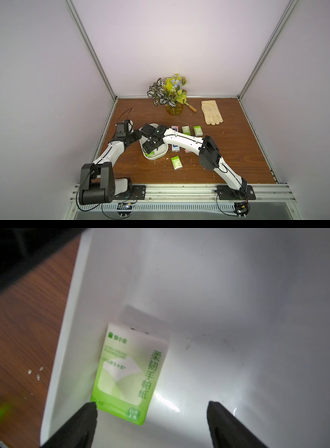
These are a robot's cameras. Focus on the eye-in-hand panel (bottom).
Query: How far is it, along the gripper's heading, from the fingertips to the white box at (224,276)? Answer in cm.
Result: 7.6 cm
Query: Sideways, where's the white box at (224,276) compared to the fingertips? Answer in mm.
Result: Right by 66 mm
